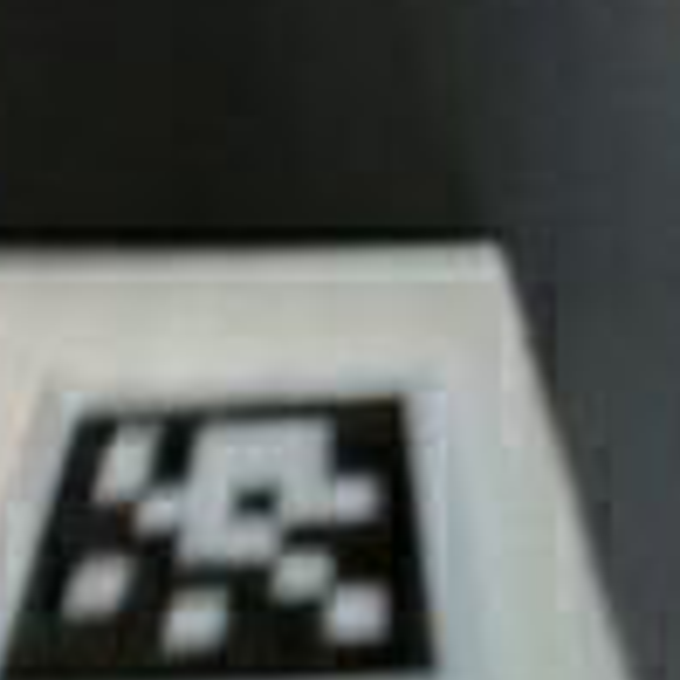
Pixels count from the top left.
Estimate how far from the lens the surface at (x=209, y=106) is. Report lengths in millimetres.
The z-distance from the camera to the surface at (x=209, y=106) is 80 mm.

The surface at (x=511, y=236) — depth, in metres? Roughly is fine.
The surface at (x=511, y=236) is at a depth of 0.08 m.

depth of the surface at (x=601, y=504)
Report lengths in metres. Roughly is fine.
The surface at (x=601, y=504) appears at a camera distance of 0.09 m.

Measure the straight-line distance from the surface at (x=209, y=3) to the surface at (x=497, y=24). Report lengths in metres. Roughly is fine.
A string stretched from the surface at (x=209, y=3) to the surface at (x=497, y=24) would measure 0.02 m.

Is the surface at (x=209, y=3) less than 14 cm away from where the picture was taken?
Yes

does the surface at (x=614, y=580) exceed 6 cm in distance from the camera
Yes

